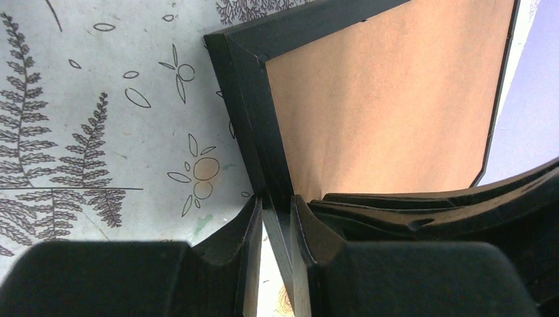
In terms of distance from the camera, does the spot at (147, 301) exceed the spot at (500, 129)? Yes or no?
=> no
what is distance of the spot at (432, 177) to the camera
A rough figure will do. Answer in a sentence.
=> As far as I can tell, the spot at (432, 177) is 12 in from the camera.
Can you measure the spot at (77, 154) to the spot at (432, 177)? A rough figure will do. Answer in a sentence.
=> The segment joining the spot at (77, 154) and the spot at (432, 177) has a length of 13 in.
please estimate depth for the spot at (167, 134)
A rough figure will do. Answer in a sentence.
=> The photo places the spot at (167, 134) at a depth of 4 in.
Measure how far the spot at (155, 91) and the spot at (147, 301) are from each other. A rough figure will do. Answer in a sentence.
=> As the crow flies, the spot at (155, 91) to the spot at (147, 301) is 4 in.
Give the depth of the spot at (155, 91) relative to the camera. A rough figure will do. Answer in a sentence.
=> The distance from the camera to the spot at (155, 91) is 4 in.
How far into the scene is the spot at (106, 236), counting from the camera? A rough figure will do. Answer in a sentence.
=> The spot at (106, 236) is at a depth of 4 in.
